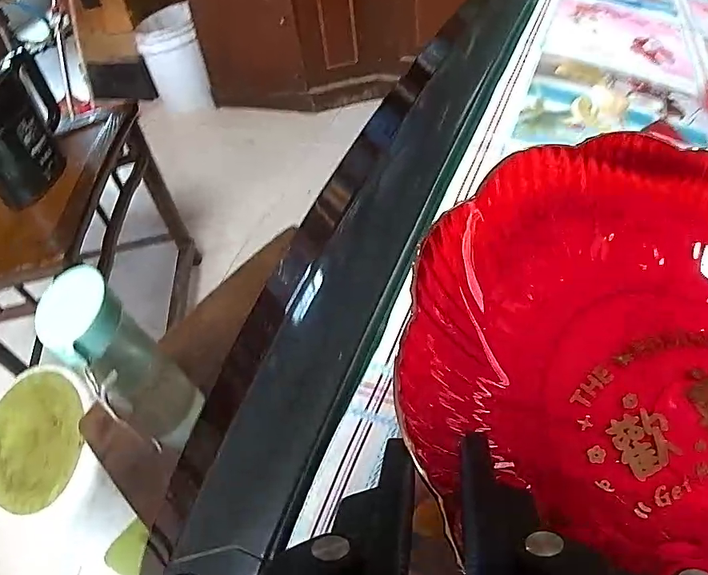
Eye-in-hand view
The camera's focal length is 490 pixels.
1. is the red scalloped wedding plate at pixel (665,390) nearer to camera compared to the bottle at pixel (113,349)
yes
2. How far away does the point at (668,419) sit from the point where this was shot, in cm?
14.3
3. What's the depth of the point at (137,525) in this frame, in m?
0.628
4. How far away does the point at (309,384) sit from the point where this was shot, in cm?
17.5
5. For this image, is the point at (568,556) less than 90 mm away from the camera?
yes
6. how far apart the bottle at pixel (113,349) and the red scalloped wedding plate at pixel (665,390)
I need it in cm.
33.1
